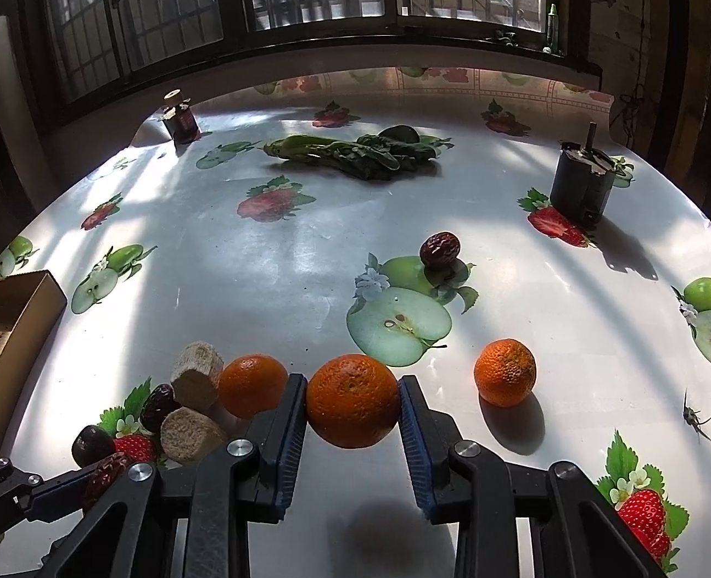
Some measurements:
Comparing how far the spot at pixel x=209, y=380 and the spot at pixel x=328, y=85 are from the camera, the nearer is the spot at pixel x=209, y=380.
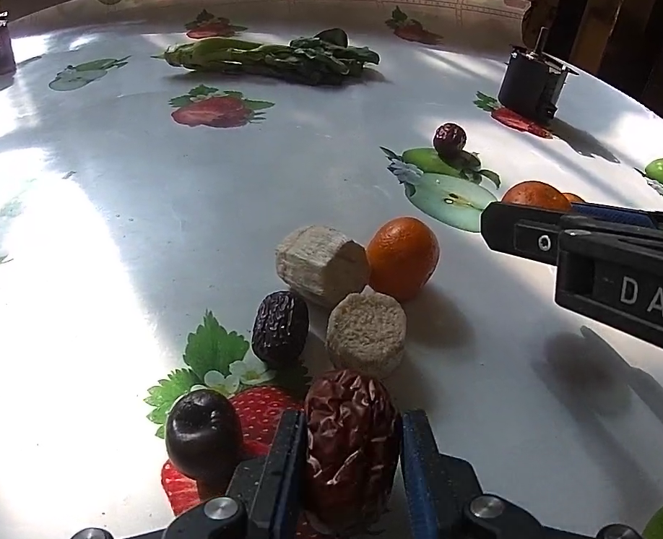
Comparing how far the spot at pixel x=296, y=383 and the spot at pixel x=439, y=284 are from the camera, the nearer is the spot at pixel x=296, y=383.
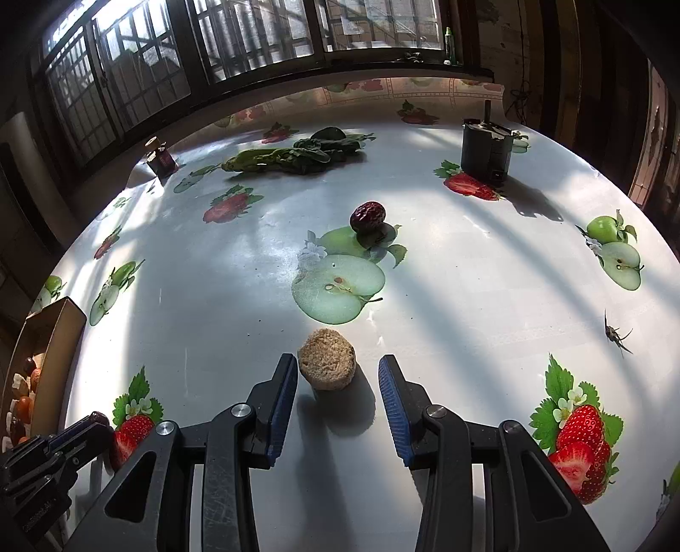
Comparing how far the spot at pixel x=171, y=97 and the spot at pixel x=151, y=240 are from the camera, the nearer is the spot at pixel x=151, y=240.
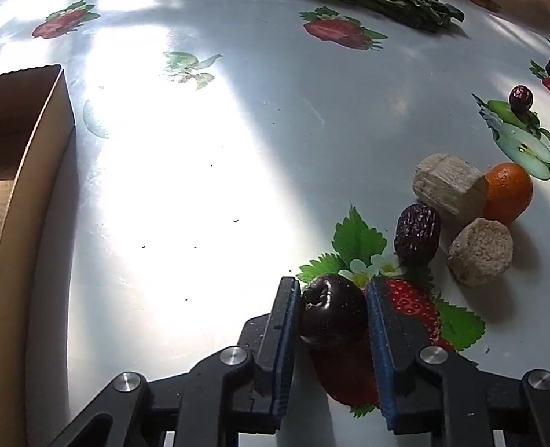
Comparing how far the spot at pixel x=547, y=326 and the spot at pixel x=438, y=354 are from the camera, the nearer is the spot at pixel x=438, y=354.
